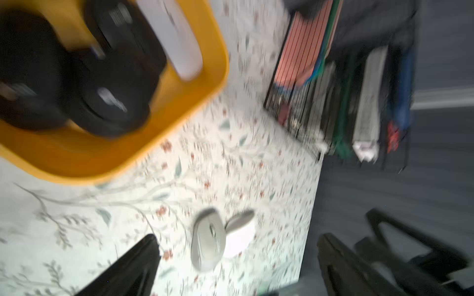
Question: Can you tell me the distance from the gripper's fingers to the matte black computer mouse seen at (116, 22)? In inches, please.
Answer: 9.3 inches.

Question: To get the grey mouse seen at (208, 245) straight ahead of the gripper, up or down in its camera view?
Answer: Down.

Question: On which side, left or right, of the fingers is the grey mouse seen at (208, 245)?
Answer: Left.

